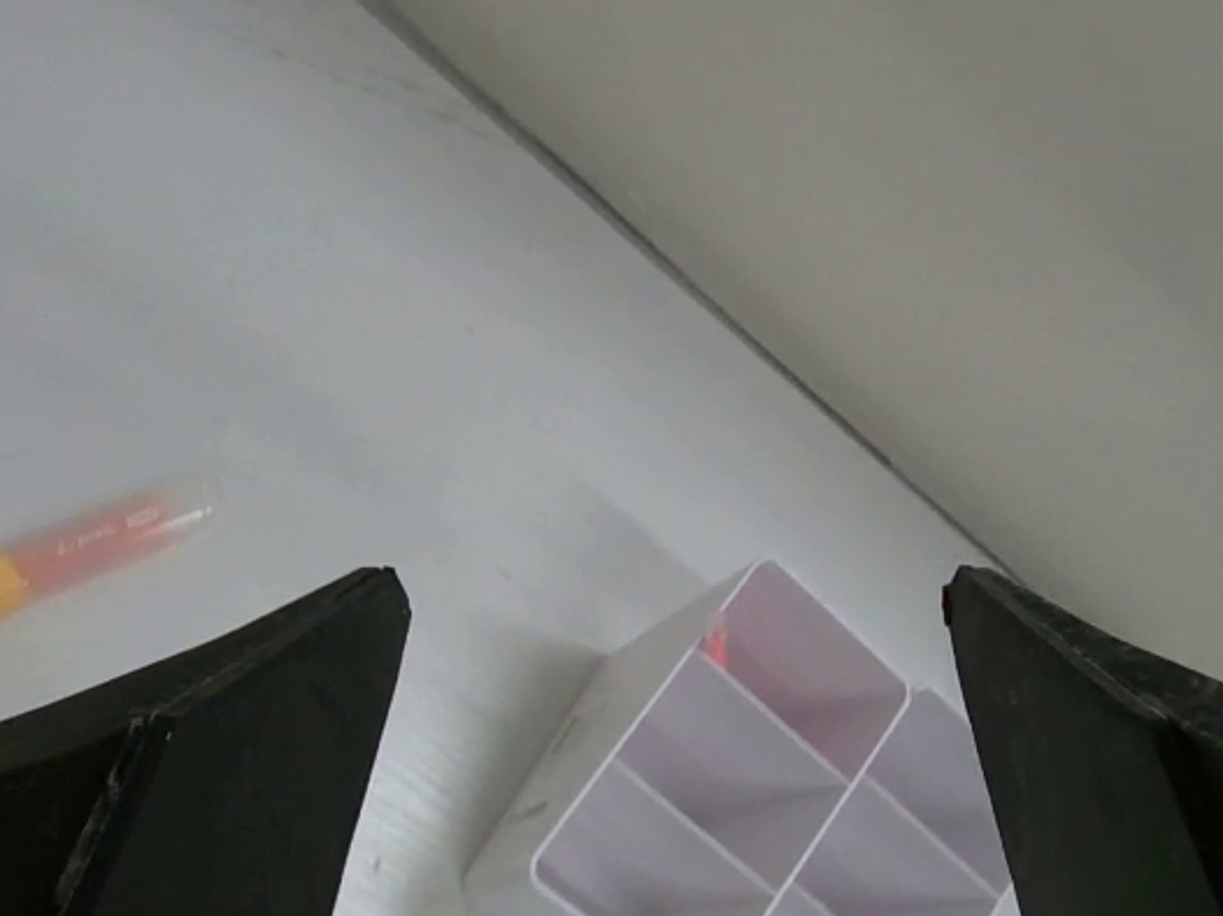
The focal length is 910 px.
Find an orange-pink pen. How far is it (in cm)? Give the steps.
Pixel: (129, 531)
Edges: (70, 522), (91, 578)
Size in pixels = sqrt((91 - 70)**2 + (578 - 522)**2) = 60 px
Actual size ~ 2.3 cm
Depth = focal length * actual size / size in pixels = 910 * 2.3 / 60 = 34.9 cm
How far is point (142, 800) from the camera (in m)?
0.082
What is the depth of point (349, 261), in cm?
48.3
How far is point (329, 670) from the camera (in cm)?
12.2
